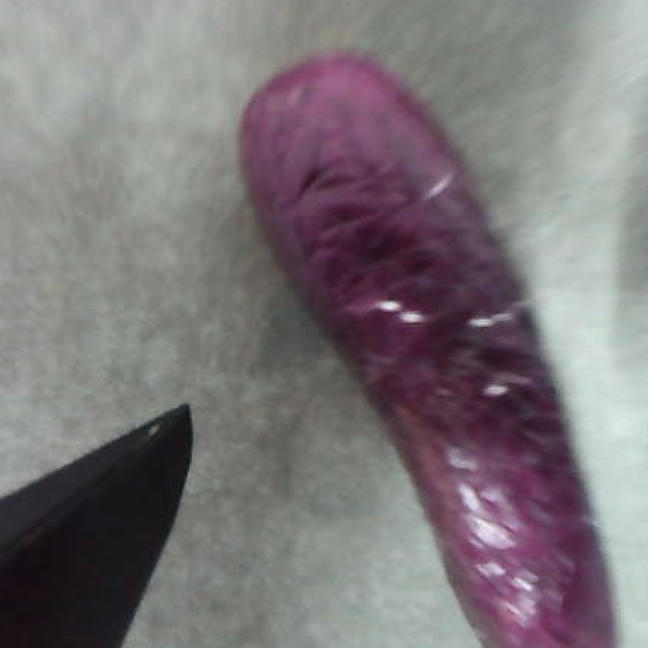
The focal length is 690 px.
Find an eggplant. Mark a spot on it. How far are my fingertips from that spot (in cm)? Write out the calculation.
Where the fingertips would meet: at (426, 424), depth ≈ 13.3 cm
Eggplant: at (370, 209), depth ≈ 11.5 cm
Ahead = object depth − fingertip depth = 11.5 − 13.3 = -1.8 cm
Right of the fingertips ≈ -0.9 cm
Down from the fingertips ≈ -4.0 cm
Total distance = √(ahead² + right² + down²) = √((-1.8)² + (-0.9)² + (-4.0)²) = 4.5 cm
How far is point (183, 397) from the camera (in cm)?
14.6
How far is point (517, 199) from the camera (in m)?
0.159
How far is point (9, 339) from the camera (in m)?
0.138
